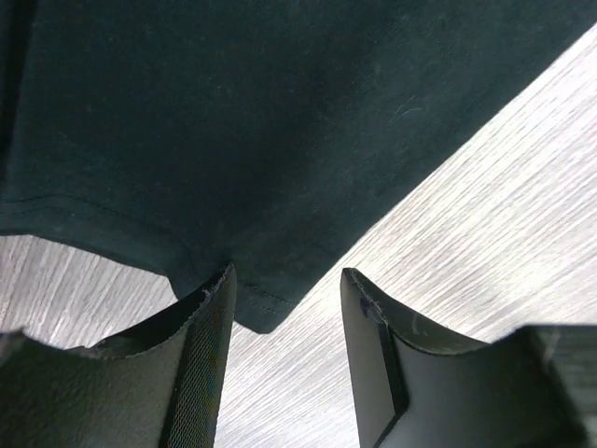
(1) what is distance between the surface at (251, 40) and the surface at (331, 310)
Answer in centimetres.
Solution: 13.7
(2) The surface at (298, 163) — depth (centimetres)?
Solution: 13.4
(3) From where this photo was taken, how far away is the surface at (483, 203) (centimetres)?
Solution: 15.8
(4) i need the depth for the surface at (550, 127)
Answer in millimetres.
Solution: 136
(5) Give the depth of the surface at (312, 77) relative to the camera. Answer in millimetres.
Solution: 114
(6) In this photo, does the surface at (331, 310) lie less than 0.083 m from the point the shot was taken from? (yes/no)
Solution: no
